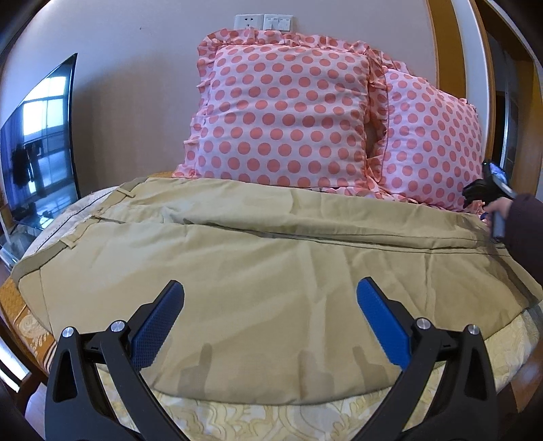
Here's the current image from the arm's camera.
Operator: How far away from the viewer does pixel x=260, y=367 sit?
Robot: Depth: 0.112 m.
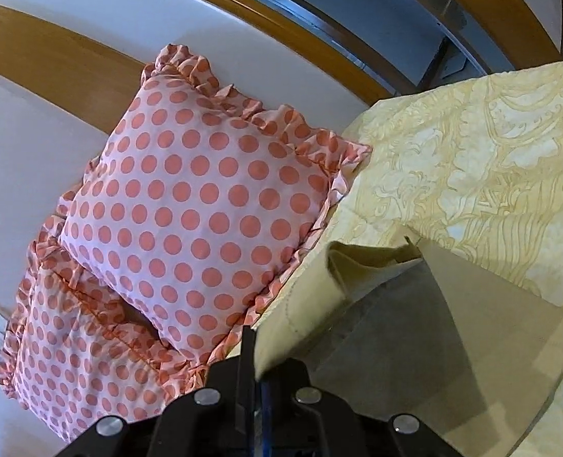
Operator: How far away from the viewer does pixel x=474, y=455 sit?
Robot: Depth: 0.088 m.
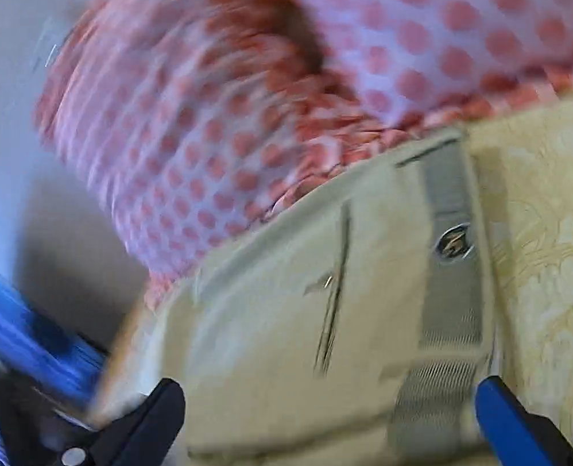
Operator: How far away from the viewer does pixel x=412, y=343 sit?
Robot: Depth: 0.159 m.
